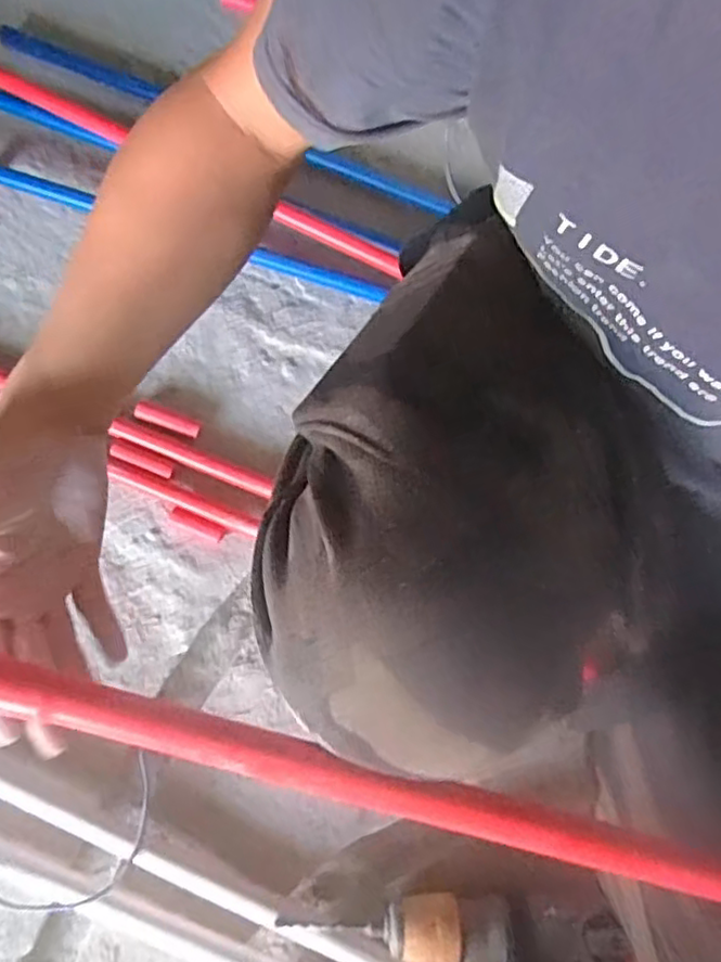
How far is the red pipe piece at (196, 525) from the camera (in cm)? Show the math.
Opposite edges: (165, 505), (224, 537)
Real size ~ 6.8 cm
Size in the image = sqrt((224 - 165)**2 + (537 - 505)**2) = 67 px
Focal length ~ 700 px
Distance from the camera = focal length * real size / size in the image = 700 * 6.8 / 67 = 71.0 cm
